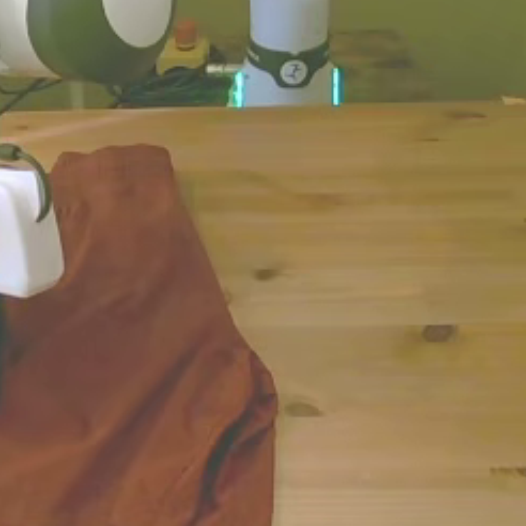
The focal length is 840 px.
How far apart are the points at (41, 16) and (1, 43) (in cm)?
5.8
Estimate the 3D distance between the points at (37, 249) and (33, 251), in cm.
0.4
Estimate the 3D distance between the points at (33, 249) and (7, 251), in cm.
1.6
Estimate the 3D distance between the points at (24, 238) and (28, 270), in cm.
2.1
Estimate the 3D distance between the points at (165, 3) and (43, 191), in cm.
14.6
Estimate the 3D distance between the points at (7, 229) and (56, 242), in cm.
3.6
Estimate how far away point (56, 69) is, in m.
0.555
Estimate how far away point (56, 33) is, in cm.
52.1
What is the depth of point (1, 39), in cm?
57.2
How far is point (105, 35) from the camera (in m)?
0.519
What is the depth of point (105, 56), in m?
0.528
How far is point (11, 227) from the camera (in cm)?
51.9
